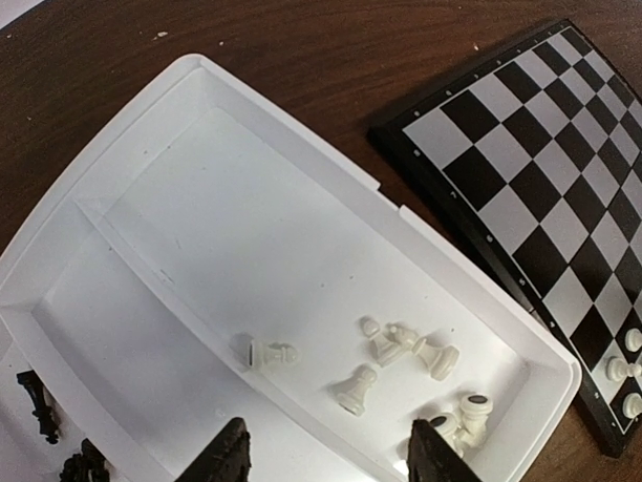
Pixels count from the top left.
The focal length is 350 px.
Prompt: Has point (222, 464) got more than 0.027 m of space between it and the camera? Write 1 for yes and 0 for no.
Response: 1

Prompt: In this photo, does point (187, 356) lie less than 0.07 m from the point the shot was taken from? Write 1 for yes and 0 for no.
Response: 0

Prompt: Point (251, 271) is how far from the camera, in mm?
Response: Roughly 183 mm.

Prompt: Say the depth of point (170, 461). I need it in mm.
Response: It's about 154 mm away.

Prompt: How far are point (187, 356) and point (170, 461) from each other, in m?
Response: 0.062 m or so.

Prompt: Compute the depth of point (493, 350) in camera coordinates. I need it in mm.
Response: Estimated at 178 mm.

